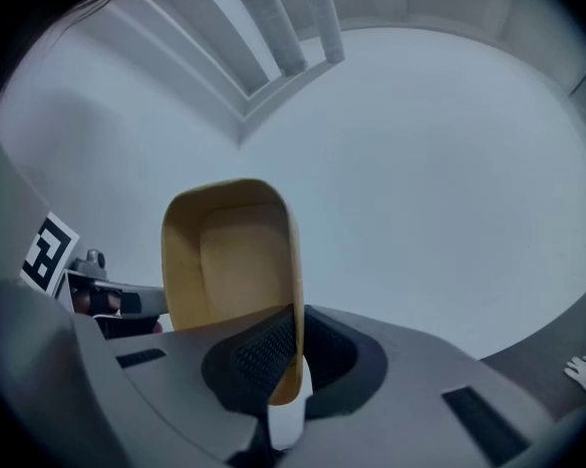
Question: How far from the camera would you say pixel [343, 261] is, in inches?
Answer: Its depth is about 16.4 inches.

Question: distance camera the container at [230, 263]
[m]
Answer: Looks like 0.131 meters.

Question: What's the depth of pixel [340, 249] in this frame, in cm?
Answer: Maybe 42.4 centimeters.

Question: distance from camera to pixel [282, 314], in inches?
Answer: The depth is 3.4 inches.

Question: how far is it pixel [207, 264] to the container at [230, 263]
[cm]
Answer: approx 2.6 centimeters

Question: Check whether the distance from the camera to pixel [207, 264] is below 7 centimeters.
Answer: No

